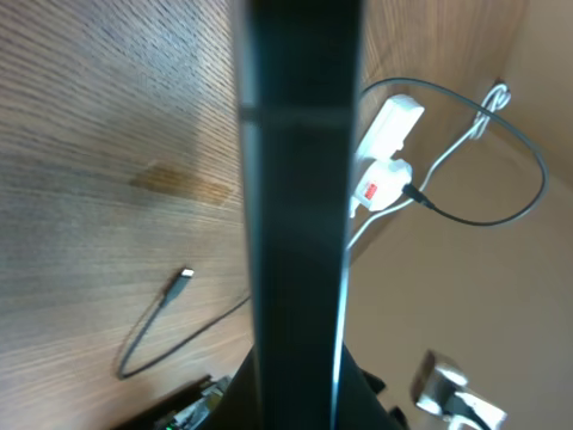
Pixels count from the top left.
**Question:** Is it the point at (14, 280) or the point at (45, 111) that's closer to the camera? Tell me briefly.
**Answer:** The point at (45, 111), it seems.

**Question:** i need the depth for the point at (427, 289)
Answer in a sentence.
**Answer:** It's roughly 90.5 cm from the lens.

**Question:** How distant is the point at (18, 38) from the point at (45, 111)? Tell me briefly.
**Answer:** About 2.7 cm, straight-line.

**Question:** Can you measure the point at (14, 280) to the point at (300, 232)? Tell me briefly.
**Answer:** Approximately 19.0 cm.

